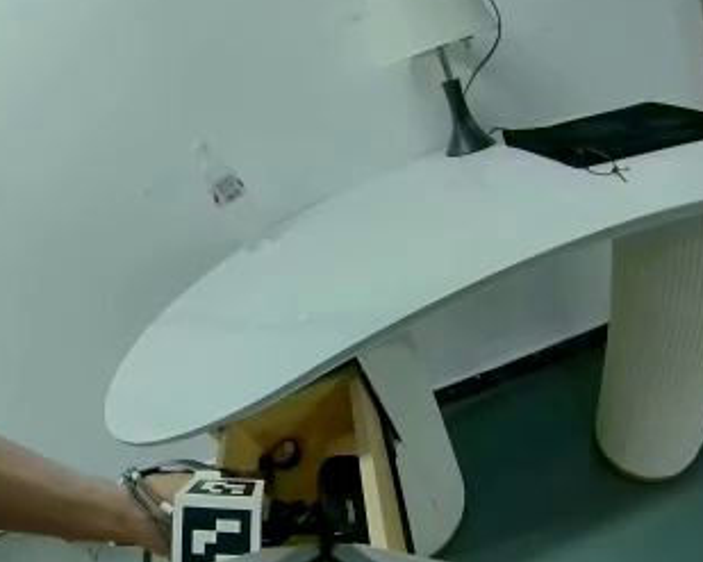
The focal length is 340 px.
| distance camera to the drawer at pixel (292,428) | 19.4 in |
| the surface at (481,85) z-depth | 27.2 in |
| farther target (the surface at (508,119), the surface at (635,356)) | the surface at (508,119) |
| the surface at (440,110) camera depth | 28.7 in |
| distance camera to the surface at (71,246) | 29.5 in |
